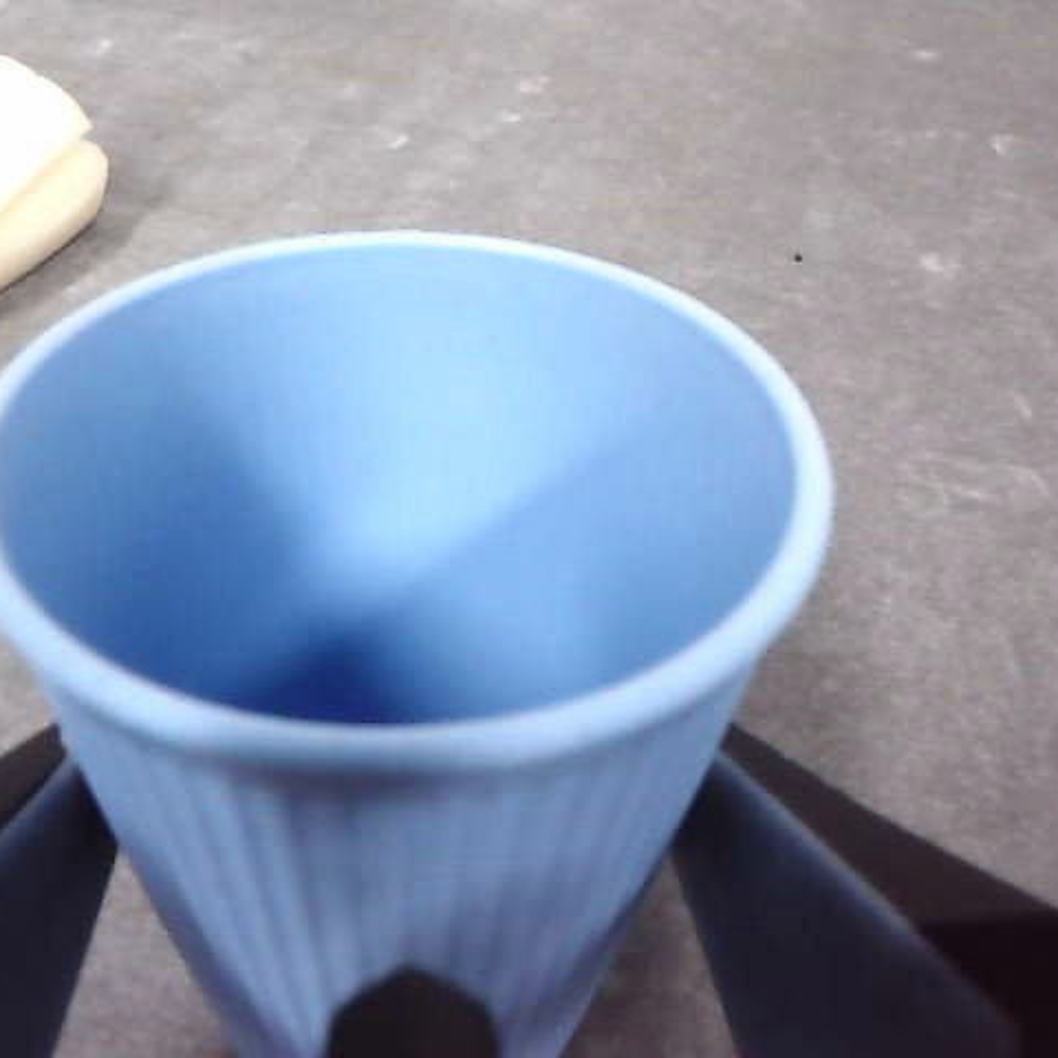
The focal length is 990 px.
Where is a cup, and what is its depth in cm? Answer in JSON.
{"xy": [402, 554], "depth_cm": 13.3}
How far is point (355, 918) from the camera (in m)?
0.074
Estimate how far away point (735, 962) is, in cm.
10.8
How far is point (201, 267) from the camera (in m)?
0.107
